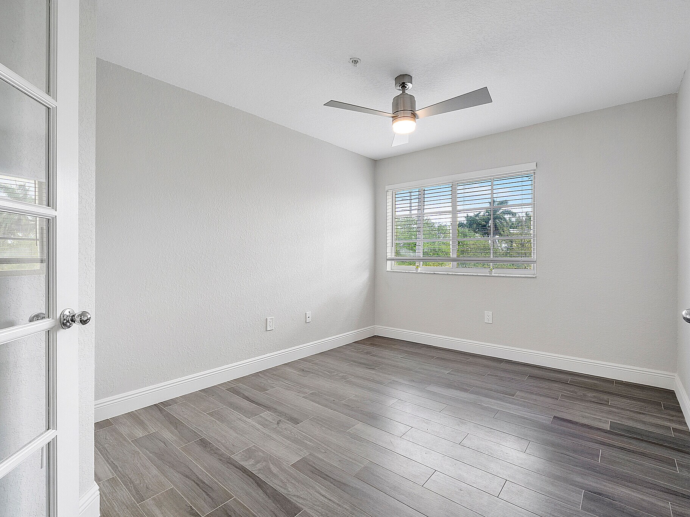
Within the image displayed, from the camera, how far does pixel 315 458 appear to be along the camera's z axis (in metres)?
1.89

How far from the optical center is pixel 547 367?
3.32 meters

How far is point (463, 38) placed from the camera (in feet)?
6.87

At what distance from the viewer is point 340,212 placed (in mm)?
4251

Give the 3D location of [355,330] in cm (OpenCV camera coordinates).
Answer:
(13, 91, 446)

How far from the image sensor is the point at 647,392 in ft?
8.82

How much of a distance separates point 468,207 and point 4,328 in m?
3.82

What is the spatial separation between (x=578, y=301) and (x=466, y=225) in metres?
1.33

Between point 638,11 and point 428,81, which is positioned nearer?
point 638,11

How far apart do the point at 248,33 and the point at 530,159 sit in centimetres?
279

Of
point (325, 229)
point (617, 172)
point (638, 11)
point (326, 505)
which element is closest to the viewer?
point (326, 505)

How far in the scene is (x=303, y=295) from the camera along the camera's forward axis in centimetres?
380

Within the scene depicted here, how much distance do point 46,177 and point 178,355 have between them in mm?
1990

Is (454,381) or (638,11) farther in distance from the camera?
(454,381)

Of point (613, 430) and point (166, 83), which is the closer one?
point (613, 430)

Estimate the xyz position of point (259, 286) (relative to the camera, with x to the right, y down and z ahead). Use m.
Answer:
(-0.80, 0.26, 3.36)

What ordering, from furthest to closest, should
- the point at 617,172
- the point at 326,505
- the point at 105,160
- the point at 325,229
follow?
the point at 325,229 > the point at 617,172 > the point at 105,160 > the point at 326,505

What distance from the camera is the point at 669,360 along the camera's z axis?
276cm

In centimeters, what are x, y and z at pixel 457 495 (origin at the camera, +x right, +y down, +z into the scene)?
(51, 107, 158)

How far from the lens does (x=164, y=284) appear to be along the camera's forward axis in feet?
8.87

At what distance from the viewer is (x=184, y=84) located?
2.71 metres

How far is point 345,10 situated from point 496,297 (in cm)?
295

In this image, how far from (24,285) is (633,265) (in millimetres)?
3851
